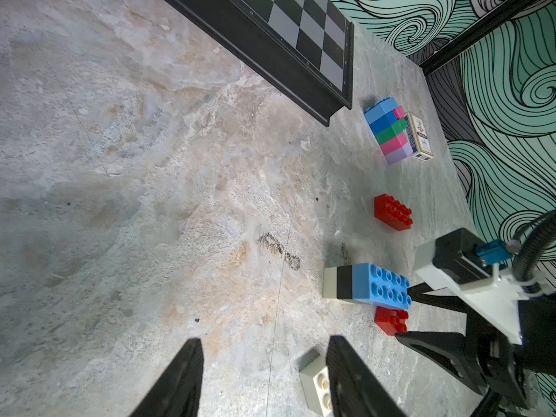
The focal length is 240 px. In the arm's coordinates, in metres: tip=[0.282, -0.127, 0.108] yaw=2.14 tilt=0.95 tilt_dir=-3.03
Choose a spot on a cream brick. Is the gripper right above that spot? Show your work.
Cream brick: at (314, 384)
Spot straight below the gripper: (192, 328)
Error right in the picture ≈ 0.105 m
Error up in the picture ≈ -0.046 m
Picture right, in the arm's axes = (cos(yaw), sin(yaw)) = (cos(2.14), sin(2.14)) = (-0.539, 0.842)
Picture up, in the arm's axes = (-sin(yaw), cos(yaw)) = (-0.842, -0.539)
Move = error right × picture right + error up × picture up = 0.105 × (-0.539, 0.842) + (-0.046) × (-0.842, -0.539) = (-0.018, 0.113) m
New position = tip + move = (0.282, -0.127) + (-0.018, 0.113) = (0.264, -0.014) m
Distance to move = √((-0.018)² + 0.113²) = 0.114 m
Lined up (within 0.02 m)? 0.114 ≥ 0.02, so no
